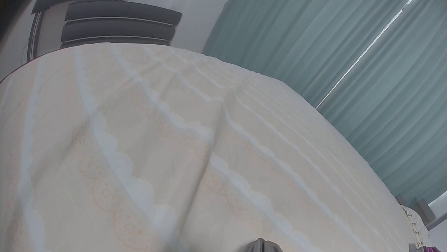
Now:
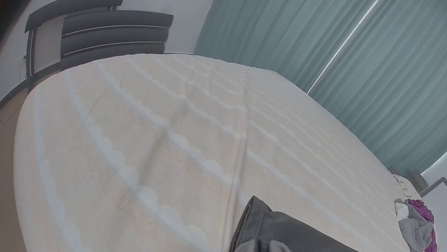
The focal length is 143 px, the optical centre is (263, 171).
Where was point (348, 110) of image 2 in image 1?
[359, 131]
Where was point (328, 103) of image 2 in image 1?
[338, 122]
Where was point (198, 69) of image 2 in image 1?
[169, 62]
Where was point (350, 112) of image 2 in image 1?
[361, 133]
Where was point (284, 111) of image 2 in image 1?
[289, 133]
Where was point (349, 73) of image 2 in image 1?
[364, 91]
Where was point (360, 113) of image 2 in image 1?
[371, 135]
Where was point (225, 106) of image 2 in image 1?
[173, 124]
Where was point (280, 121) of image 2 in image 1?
[280, 155]
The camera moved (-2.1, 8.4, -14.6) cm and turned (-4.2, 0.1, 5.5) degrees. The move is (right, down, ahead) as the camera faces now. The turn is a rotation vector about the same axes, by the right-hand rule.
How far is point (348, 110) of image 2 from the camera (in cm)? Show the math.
Same point in image 1: (359, 131)
Lens distortion: too large to triangulate
Depth by eye ≈ 126.0 cm
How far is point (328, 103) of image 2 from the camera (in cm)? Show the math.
Same point in image 1: (338, 122)
Lens distortion: too large to triangulate
Depth by eye ≈ 130.4 cm
